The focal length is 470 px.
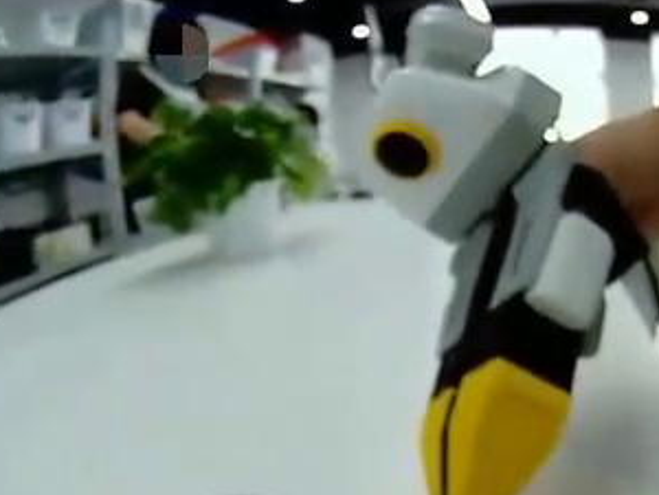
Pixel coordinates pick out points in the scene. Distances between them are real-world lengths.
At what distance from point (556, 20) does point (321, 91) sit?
8.882ft

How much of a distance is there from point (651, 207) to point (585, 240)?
99mm

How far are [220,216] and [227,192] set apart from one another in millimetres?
53

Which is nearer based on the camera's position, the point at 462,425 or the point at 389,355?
the point at 462,425

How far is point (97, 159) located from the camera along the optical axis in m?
2.699

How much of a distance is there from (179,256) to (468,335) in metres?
0.922

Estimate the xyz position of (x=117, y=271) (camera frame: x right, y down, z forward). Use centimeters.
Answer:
(-47.4, 2.9, 97.0)

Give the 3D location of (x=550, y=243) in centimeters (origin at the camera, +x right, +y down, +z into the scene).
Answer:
(6.2, -0.3, 12.2)

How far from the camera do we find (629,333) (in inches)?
11.52

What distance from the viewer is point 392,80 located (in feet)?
0.561

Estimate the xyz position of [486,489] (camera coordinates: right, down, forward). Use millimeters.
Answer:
(39, 62, 104)

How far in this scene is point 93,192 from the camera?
2.794 metres

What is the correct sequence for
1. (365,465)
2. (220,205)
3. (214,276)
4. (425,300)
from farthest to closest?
(220,205)
(214,276)
(425,300)
(365,465)

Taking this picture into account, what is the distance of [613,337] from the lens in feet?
0.943

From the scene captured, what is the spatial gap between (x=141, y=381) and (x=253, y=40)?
168.94 inches

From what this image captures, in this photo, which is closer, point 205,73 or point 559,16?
point 205,73

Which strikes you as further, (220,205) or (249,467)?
(220,205)

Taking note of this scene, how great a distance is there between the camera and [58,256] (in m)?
2.190

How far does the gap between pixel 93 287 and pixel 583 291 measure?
34.70 inches

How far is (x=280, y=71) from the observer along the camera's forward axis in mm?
4219

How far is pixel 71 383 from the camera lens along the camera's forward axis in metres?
0.353

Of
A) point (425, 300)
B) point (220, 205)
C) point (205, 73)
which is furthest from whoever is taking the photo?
point (205, 73)

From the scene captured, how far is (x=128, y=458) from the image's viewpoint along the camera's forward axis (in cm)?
22.5
